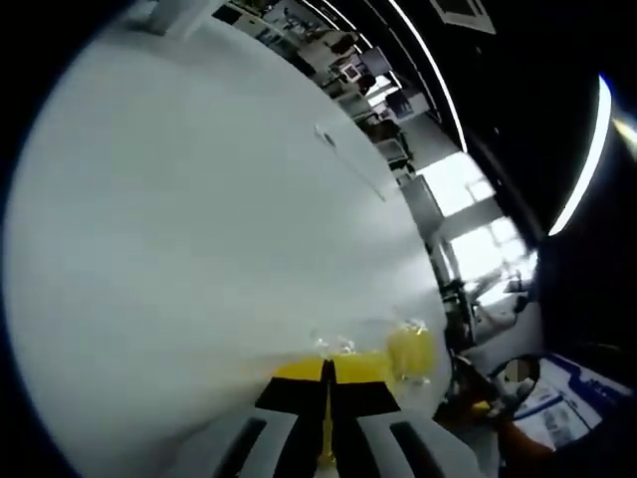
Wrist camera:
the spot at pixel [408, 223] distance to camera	77 cm
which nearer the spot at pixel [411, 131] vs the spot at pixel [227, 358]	The spot at pixel [227, 358]
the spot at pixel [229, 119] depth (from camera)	18 cm
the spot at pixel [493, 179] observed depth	360 cm
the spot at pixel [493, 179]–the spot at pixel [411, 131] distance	283 cm
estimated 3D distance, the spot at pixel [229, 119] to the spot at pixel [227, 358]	23 cm
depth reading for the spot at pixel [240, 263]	14 cm
